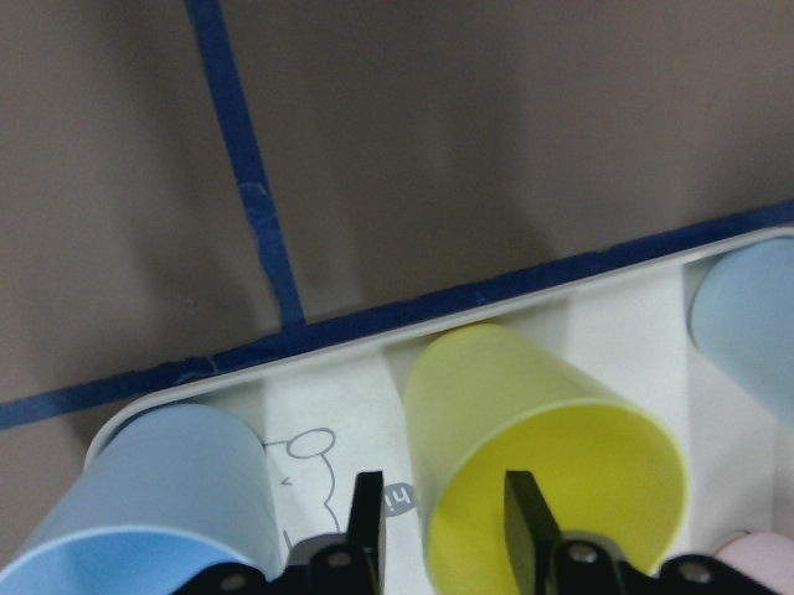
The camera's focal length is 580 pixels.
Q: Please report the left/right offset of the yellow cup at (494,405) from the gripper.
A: right by 1.3 centimetres
